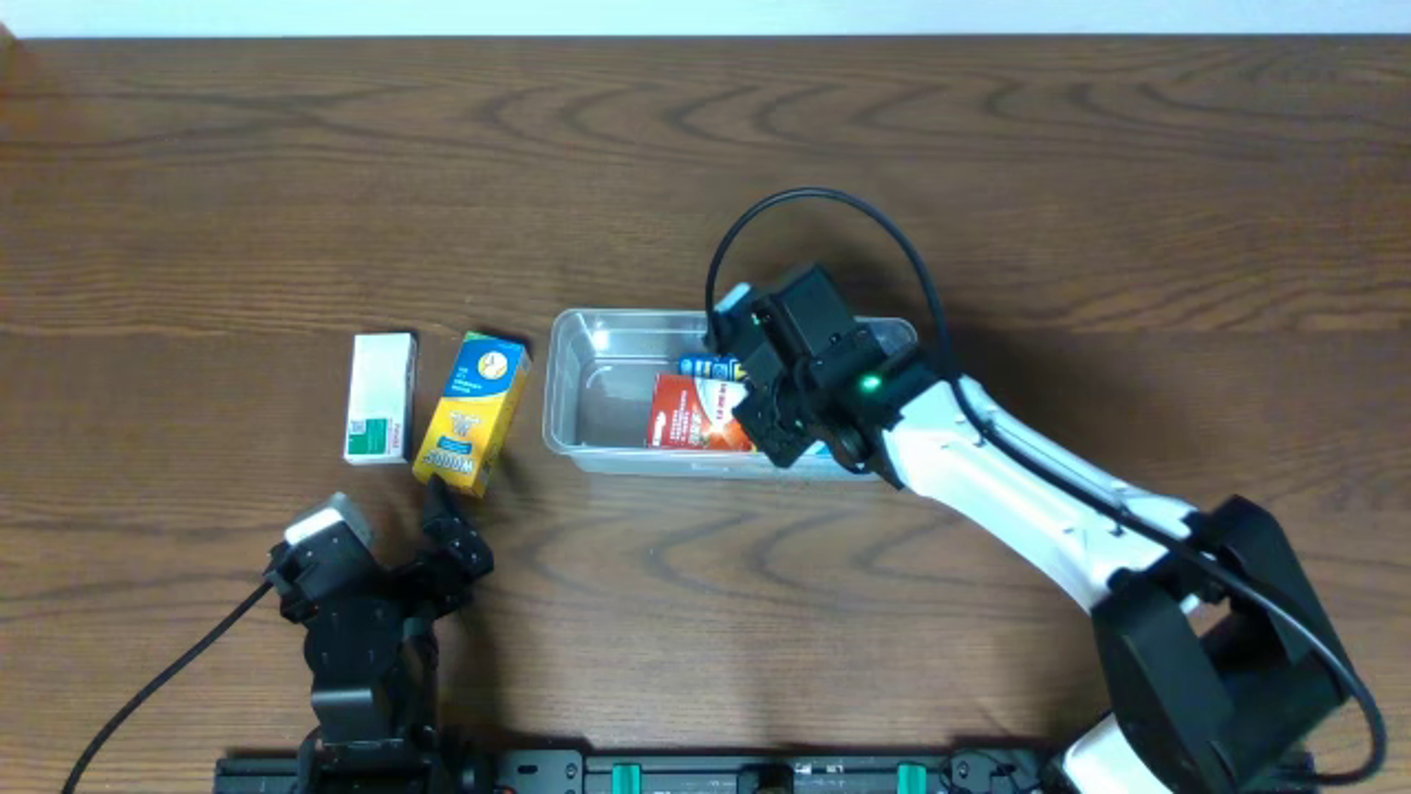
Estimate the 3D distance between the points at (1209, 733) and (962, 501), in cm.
17.6
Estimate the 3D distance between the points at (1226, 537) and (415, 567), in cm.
50.2
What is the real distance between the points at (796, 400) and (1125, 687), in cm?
32.5
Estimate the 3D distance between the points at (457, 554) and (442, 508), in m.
0.037
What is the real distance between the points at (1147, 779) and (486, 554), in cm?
45.8
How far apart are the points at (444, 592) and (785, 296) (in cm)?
32.3
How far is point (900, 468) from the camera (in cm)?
60.9
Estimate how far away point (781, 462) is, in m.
0.786
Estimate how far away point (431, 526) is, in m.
0.710
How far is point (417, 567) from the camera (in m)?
0.696
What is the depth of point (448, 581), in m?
0.715
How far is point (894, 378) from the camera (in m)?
0.620
